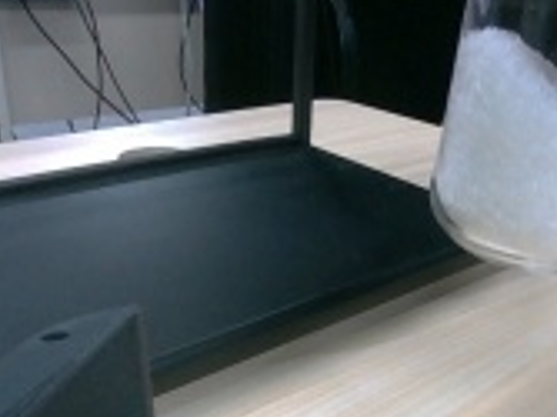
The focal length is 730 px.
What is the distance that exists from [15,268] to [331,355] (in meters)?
0.156

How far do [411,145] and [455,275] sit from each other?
245 mm

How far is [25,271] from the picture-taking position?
0.360 m

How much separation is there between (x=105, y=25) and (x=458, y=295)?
5.225 ft

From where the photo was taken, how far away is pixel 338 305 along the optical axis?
1.041ft

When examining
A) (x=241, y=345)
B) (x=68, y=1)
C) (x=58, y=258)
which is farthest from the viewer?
(x=68, y=1)

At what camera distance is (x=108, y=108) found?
185.1cm

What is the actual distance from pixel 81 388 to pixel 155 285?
0.267m

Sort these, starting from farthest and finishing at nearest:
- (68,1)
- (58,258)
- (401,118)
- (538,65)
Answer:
1. (68,1)
2. (401,118)
3. (58,258)
4. (538,65)

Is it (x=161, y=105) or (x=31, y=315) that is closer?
(x=31, y=315)

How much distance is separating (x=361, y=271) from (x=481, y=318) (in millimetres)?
62

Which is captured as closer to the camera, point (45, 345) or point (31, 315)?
point (45, 345)

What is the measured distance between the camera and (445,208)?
21.2 centimetres

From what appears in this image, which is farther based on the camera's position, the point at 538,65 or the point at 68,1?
the point at 68,1

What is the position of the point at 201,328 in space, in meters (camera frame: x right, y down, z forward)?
(-0.030, 0.049, 0.305)

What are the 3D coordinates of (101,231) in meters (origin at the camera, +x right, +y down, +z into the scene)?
(-0.088, 0.013, 0.401)

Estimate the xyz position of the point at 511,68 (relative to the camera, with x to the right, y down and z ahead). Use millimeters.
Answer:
(61, -37, 187)

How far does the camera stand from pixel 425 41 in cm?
138.6

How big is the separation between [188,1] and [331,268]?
1666 millimetres

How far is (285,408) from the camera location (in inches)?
10.54

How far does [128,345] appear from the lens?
0.294 ft

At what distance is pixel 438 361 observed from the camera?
0.297 metres

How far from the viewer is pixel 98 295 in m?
0.338
